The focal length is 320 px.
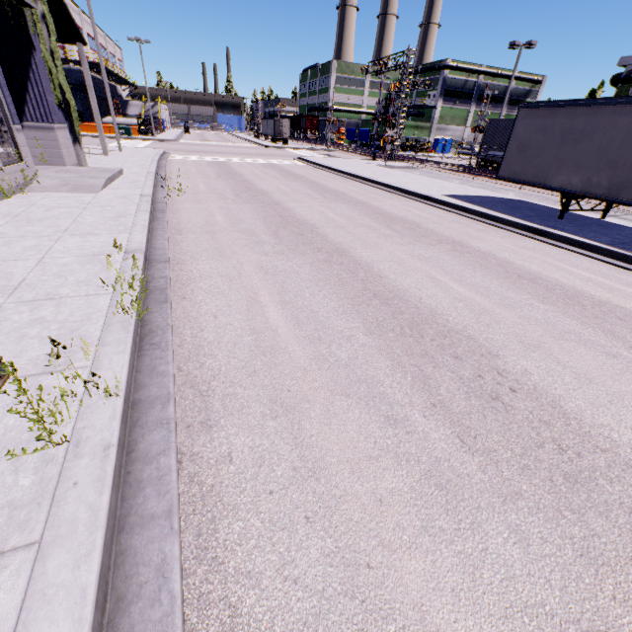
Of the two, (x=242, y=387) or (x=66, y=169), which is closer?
(x=242, y=387)

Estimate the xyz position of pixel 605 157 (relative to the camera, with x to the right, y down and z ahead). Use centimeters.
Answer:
(920, -503, 1003)

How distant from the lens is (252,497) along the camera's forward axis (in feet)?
8.09

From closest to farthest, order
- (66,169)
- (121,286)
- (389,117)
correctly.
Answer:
(121,286) < (66,169) < (389,117)

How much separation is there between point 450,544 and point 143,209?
971cm

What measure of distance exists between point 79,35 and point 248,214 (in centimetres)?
1612

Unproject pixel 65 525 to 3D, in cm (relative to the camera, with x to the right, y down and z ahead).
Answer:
(-154, 130, 195)

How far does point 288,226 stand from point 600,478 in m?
8.36

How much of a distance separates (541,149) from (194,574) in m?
15.8

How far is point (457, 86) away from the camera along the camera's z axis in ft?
197

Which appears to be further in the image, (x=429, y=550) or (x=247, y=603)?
(x=429, y=550)

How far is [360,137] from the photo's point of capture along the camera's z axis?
56.6m

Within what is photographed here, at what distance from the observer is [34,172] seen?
10398mm

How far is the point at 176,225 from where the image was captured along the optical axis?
8.60 metres

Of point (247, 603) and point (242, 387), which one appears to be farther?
point (242, 387)

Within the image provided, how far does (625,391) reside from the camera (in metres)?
3.88

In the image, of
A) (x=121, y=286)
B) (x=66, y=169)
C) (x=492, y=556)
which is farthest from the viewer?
(x=66, y=169)

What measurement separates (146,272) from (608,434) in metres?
6.88

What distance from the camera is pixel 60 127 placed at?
506 inches

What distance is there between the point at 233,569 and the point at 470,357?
3.58m

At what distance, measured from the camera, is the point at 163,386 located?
332 cm

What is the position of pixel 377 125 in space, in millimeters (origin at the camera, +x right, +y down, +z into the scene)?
(6012, -18517, 30781)

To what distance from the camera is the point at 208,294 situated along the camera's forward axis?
5.30 m
